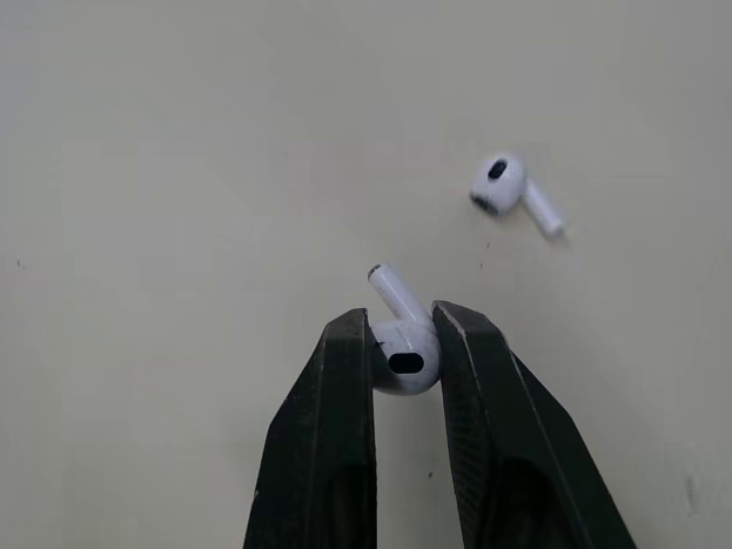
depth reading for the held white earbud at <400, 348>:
8.7cm
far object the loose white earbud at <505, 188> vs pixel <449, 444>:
The loose white earbud at <505, 188>
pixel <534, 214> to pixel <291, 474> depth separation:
7.4cm
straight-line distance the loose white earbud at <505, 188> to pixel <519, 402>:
8.0cm
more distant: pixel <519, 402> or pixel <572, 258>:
Pixel <572, 258>
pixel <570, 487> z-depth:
5.8cm
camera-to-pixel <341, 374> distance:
7.2cm
